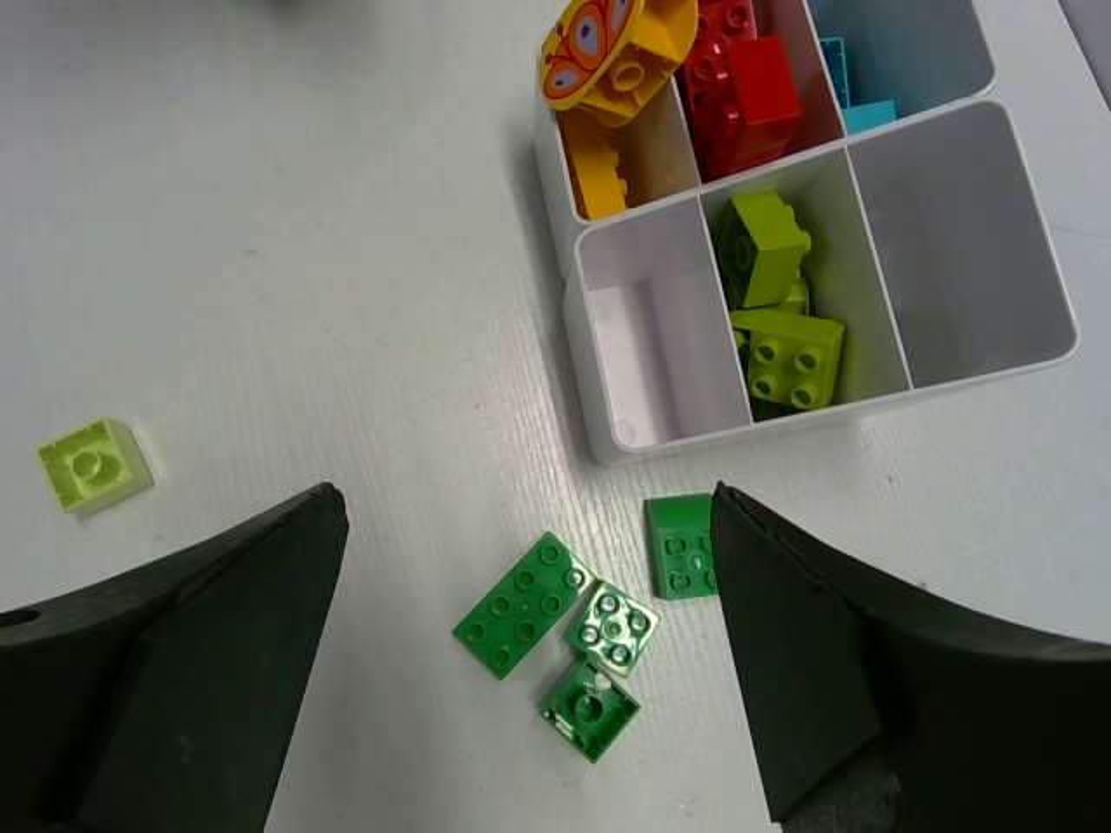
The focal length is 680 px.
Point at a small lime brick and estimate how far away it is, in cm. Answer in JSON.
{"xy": [94, 467], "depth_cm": 30.1}
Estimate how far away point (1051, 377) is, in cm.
36.2
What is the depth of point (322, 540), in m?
0.136
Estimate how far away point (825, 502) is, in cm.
34.0
